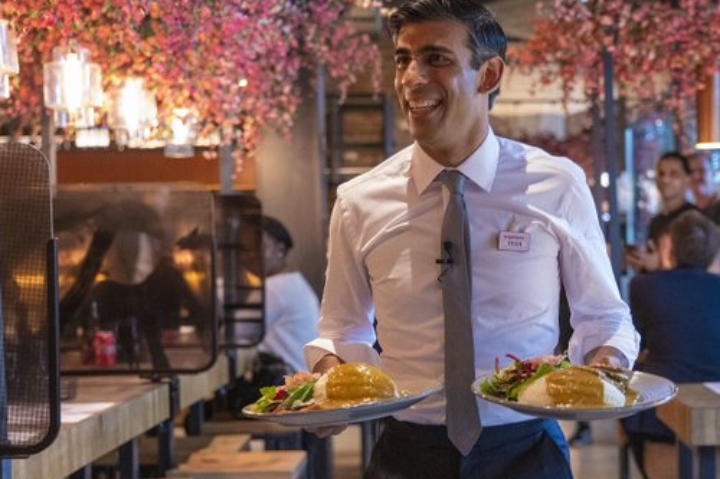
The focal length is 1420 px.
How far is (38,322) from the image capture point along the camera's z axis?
10.0ft

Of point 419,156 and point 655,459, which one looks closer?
point 419,156

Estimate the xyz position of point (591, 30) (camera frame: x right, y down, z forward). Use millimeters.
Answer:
(1316, -1190, 8085)

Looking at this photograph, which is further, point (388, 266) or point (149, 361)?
point (149, 361)

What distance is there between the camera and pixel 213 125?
24.0 ft

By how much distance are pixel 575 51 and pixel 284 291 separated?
102 inches

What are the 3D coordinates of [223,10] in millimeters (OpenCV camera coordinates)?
(-524, -886, 5610)

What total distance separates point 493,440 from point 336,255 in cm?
52

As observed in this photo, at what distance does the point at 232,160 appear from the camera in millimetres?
9782

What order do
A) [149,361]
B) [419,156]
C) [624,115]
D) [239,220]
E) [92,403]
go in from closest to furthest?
[419,156] → [92,403] → [149,361] → [239,220] → [624,115]

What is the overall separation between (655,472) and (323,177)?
179 inches

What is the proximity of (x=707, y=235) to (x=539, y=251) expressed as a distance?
329 centimetres

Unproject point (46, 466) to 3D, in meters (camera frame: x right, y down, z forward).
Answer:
(-0.72, 0.53, 3.33)

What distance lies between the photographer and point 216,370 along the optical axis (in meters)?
5.96

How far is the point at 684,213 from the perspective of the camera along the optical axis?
5715mm

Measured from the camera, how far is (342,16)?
10.8 meters

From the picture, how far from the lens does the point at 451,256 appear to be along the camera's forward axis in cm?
245

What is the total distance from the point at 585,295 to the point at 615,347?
133 mm

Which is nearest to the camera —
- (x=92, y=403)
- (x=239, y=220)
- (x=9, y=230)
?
(x=9, y=230)

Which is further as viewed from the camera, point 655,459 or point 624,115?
point 624,115

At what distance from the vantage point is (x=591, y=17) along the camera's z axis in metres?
8.04

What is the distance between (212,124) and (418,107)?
491cm

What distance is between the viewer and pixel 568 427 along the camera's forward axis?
10607 millimetres
